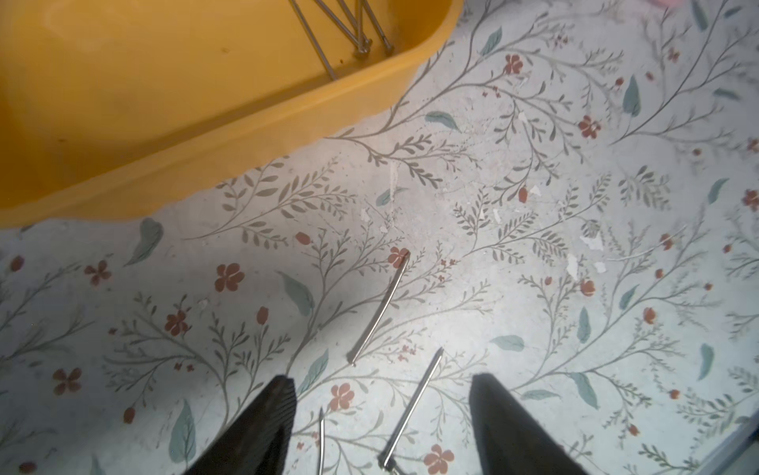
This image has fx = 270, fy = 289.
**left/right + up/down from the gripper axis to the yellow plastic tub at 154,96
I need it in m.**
It's 0.132 metres left and 0.087 metres up.

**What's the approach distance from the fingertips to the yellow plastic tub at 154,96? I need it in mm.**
Looks like 112 millimetres.

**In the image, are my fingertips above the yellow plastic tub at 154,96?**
No.

